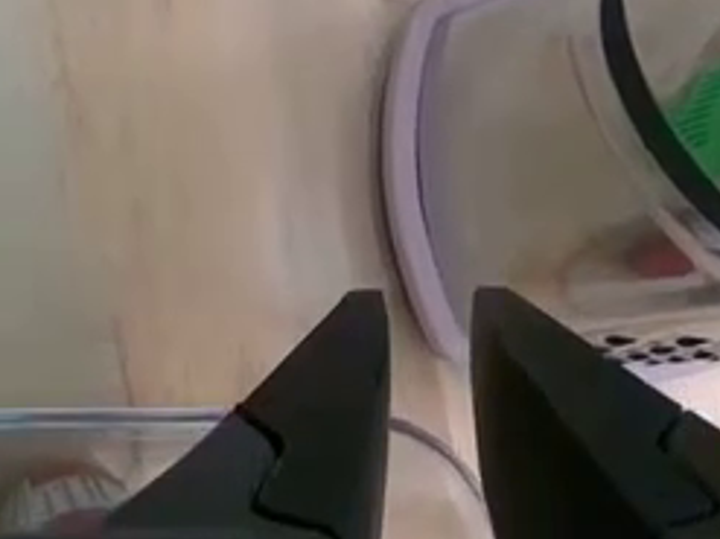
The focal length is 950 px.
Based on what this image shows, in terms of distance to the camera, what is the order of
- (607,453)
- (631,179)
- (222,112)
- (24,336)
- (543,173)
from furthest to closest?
1. (222,112)
2. (24,336)
3. (543,173)
4. (631,179)
5. (607,453)

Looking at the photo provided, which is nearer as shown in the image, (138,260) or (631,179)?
(631,179)

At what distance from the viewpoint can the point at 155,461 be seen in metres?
0.254

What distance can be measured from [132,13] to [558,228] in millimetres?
130

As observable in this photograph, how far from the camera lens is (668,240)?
0.193 meters

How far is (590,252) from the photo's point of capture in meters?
0.211

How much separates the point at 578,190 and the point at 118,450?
134mm

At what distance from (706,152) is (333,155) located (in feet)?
0.405

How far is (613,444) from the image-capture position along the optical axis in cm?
7.1

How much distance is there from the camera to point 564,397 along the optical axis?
78 millimetres

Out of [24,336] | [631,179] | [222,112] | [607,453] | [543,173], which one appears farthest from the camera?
[222,112]

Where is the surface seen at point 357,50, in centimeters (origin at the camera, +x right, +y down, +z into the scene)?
(-0.1, -6.6, 28.1)

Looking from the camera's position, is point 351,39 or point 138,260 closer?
point 138,260

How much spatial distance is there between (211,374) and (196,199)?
48mm

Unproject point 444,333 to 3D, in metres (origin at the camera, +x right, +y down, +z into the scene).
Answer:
(0.023, 0.017, 0.266)

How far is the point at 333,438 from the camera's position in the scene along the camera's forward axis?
7.2 cm

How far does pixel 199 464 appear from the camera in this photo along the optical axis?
6.9 centimetres

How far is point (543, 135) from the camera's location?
21.4 centimetres

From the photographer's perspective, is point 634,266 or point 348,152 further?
point 348,152

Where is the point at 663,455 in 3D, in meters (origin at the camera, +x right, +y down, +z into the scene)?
(0.022, 0.013, 0.069)

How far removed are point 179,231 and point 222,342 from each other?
32mm

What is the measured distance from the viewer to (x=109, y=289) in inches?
9.88

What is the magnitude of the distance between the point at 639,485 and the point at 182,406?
0.204 meters
